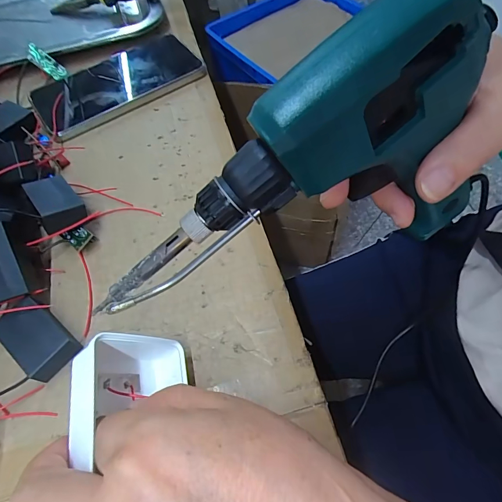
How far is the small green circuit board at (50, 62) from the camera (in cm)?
36.0
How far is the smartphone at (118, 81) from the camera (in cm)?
35.3
